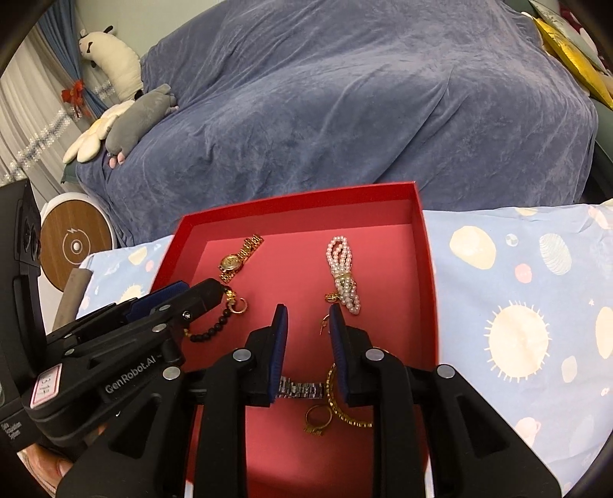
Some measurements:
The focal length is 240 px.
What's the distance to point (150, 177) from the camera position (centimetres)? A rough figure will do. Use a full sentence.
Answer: Measured from the camera, point (150, 177) is 73 cm away.
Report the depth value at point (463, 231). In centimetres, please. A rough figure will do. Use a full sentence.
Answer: The depth of point (463, 231) is 18 cm.
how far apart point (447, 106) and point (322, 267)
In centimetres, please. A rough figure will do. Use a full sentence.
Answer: Point (447, 106) and point (322, 267) are 55 cm apart.
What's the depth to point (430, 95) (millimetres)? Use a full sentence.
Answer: From the lens, point (430, 95) is about 426 mm away.
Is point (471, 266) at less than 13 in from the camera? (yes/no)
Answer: yes
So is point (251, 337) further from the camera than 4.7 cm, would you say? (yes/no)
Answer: yes
